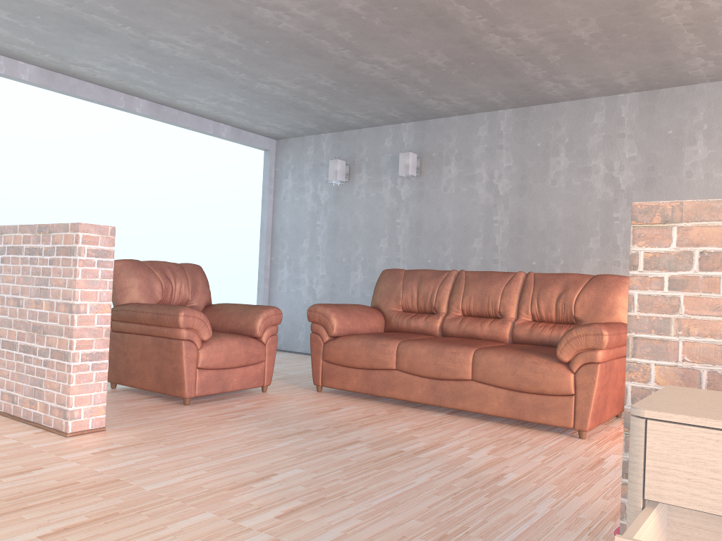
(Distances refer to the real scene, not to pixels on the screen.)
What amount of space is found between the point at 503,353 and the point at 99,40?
3541 millimetres

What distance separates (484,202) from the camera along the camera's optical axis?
580cm

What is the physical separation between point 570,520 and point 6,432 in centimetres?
265

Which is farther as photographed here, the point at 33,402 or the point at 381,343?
the point at 381,343

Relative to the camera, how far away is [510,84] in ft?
16.4

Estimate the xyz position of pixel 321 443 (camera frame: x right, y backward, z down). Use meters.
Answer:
(-0.20, -3.17, 0.88)

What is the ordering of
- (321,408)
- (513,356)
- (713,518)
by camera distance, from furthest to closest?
(321,408) → (513,356) → (713,518)

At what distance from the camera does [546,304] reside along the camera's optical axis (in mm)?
4360

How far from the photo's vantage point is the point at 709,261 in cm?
149

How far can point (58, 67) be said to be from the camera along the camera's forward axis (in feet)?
16.8

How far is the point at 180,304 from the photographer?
4.69 meters

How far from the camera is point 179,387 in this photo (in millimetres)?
3932

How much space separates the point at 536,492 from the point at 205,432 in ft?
5.56

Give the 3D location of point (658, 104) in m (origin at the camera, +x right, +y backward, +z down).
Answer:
(2.36, -4.96, -1.32)

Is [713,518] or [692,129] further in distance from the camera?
[692,129]

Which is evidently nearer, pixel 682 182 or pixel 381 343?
pixel 381 343

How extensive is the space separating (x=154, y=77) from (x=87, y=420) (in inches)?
125

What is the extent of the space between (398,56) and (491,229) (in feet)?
6.36

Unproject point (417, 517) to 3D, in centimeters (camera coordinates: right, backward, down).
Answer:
(20, -221, 88)

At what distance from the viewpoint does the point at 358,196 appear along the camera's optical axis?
21.8 feet

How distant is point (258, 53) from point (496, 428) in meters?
3.09

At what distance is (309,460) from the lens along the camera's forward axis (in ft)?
9.38

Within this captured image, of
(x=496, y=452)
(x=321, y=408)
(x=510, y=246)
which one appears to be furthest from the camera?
(x=510, y=246)
